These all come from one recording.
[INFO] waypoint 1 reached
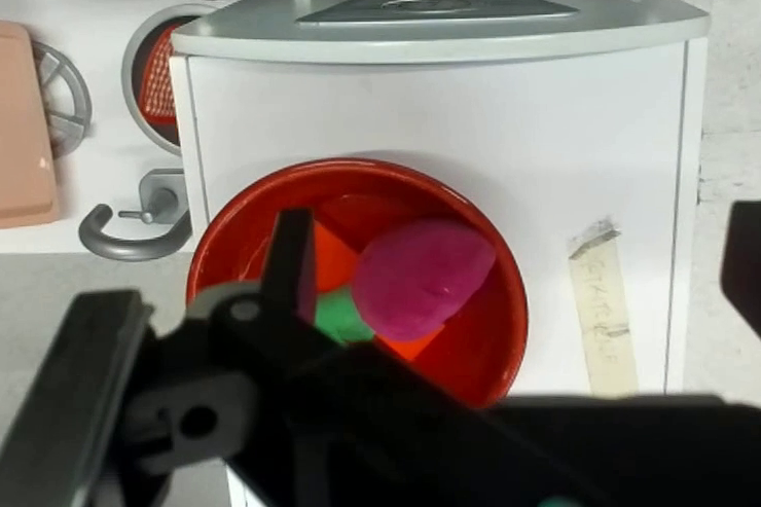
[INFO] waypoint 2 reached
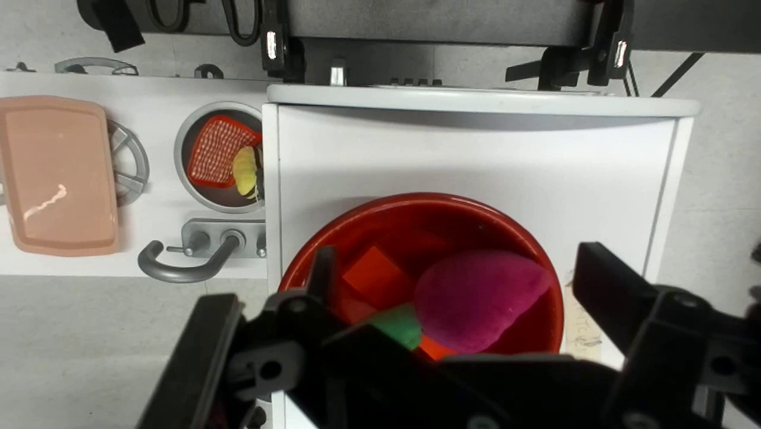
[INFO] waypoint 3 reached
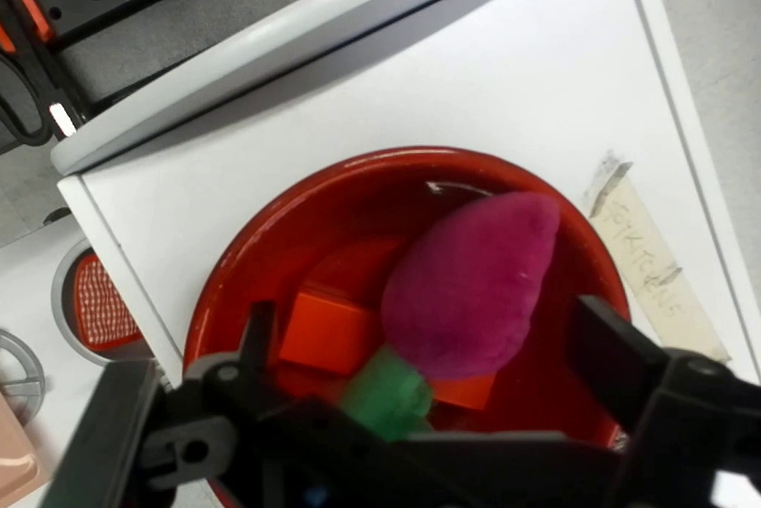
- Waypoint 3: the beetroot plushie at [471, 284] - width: 50 mm
